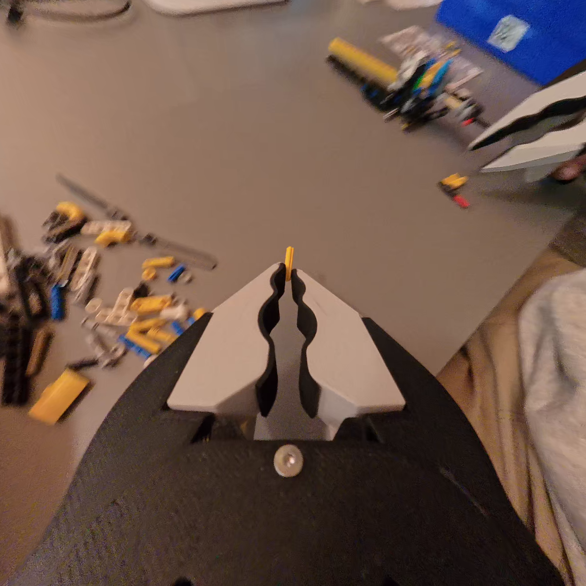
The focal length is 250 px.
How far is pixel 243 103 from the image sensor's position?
0.277m

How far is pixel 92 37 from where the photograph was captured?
28.0cm

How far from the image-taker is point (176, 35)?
0.308m

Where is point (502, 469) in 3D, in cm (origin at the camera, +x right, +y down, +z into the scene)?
(16.0, 13.4, 18.7)

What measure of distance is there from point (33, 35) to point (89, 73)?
8.6 centimetres

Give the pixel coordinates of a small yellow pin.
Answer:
[289,262]

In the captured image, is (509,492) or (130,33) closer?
(509,492)

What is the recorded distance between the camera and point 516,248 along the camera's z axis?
0.255 m

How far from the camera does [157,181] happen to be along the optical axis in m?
0.216

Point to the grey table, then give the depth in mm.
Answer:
(285,158), 254 mm

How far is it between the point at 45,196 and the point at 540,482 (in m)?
0.432

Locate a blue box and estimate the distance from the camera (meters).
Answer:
[520,34], 0.398 meters

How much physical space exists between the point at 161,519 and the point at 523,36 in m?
0.698

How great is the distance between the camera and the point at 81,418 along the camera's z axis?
14.2 cm

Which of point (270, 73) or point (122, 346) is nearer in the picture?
point (122, 346)

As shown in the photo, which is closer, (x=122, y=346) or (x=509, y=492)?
(x=122, y=346)

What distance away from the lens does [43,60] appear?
252 millimetres

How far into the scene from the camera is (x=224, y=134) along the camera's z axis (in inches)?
9.96

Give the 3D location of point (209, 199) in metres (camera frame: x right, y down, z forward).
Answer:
(-0.074, -0.083, 0.218)

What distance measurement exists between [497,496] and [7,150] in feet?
1.166
